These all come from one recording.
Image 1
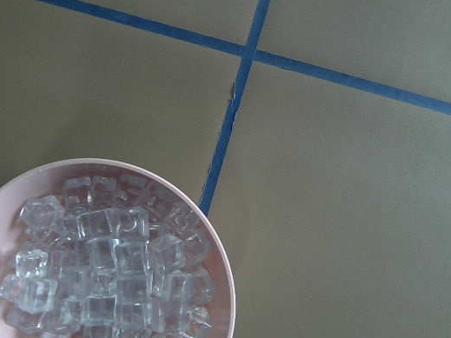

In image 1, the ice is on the left.
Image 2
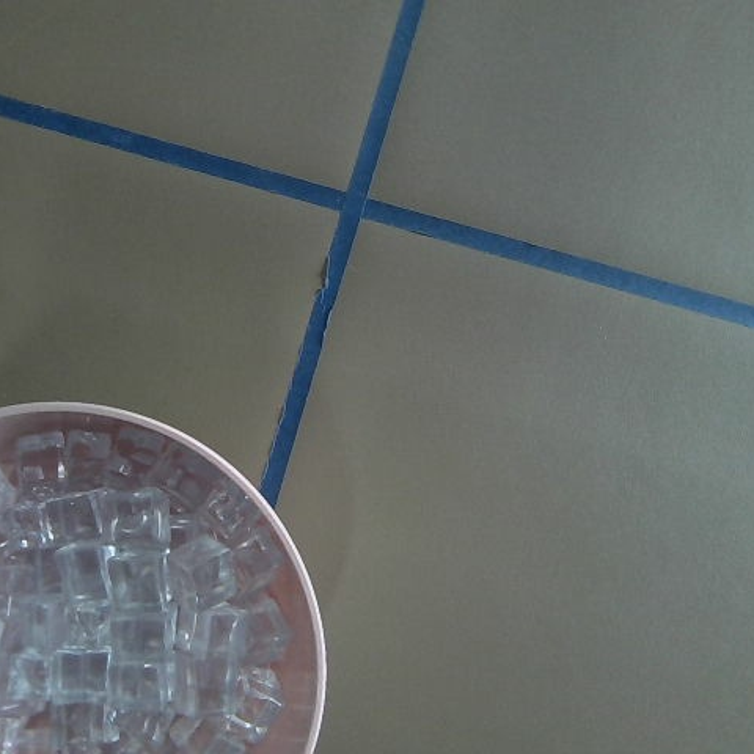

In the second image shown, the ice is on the left.
